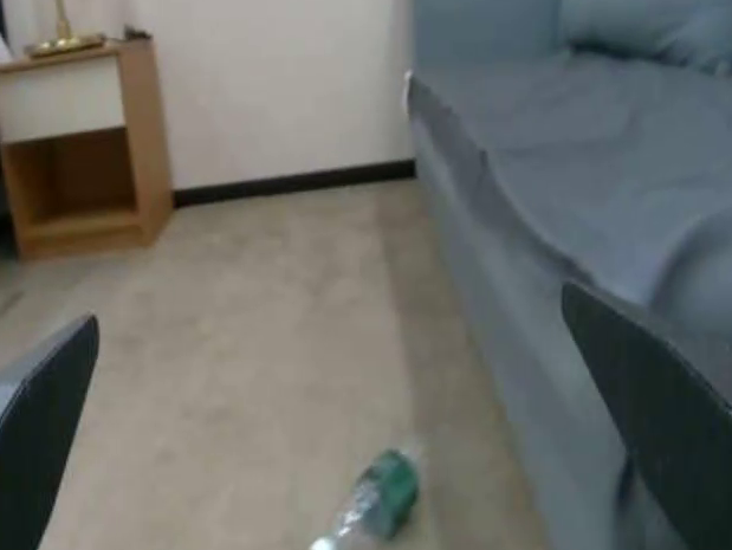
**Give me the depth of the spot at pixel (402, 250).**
1.457 m

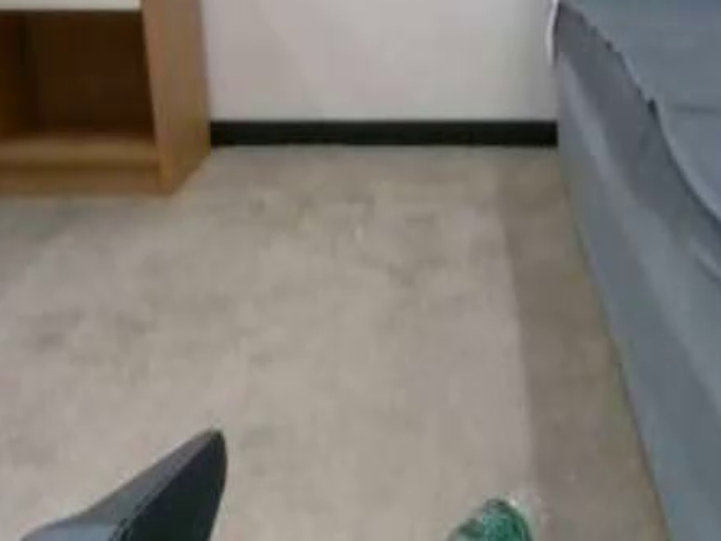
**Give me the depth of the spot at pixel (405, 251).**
1.381 m

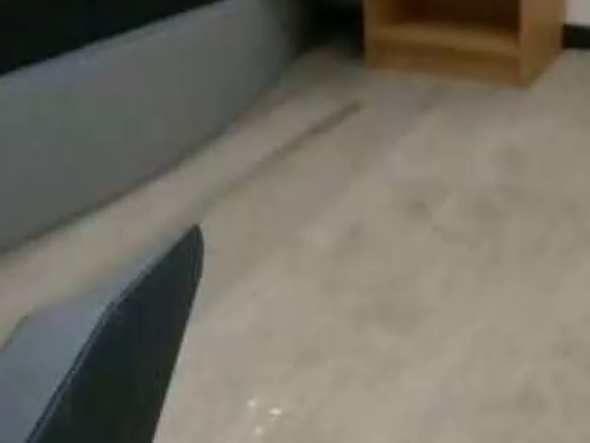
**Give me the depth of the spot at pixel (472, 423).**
0.686 m

